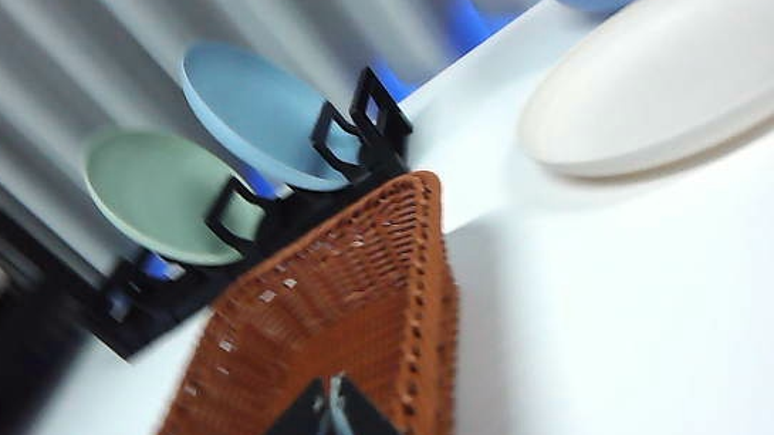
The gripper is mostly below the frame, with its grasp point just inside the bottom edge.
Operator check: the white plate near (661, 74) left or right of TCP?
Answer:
right
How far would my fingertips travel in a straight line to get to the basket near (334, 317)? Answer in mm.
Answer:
316
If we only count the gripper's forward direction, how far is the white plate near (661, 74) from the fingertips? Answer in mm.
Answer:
313
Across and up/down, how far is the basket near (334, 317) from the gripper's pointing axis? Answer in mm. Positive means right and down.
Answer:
2, 117
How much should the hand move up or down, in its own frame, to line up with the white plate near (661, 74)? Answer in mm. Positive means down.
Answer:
-41
